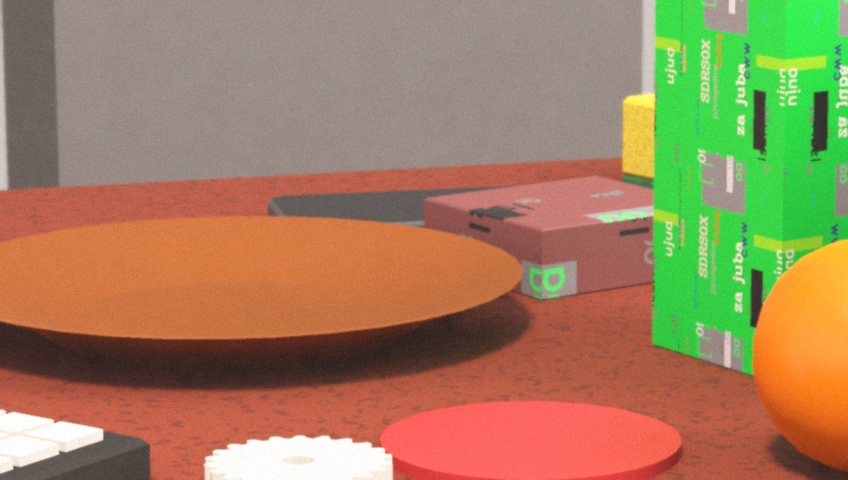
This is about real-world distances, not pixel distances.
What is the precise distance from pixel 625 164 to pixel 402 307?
0.27 m

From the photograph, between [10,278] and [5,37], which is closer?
[10,278]

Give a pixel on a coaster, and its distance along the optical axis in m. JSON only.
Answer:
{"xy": [531, 443], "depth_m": 0.922}

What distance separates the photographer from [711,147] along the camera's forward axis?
1.02 metres

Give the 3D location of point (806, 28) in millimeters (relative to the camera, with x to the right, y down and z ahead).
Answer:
(122, -68, 986)

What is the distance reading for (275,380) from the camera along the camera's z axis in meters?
1.02

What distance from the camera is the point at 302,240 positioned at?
1171 millimetres

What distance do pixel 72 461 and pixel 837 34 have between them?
0.29 m

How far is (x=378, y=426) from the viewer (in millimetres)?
958

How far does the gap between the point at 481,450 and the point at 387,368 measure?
123 mm

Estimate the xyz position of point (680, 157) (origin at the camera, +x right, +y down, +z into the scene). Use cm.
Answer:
(8.6, -2.8, 103.6)

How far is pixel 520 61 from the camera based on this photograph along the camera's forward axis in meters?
2.27

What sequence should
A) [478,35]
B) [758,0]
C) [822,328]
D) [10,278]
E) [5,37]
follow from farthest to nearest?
[5,37], [478,35], [10,278], [758,0], [822,328]

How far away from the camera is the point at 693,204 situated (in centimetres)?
103.3

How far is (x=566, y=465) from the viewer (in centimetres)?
89.8

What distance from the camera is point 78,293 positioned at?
1121 mm

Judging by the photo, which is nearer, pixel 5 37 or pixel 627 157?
pixel 627 157

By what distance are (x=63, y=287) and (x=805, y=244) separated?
0.28 meters
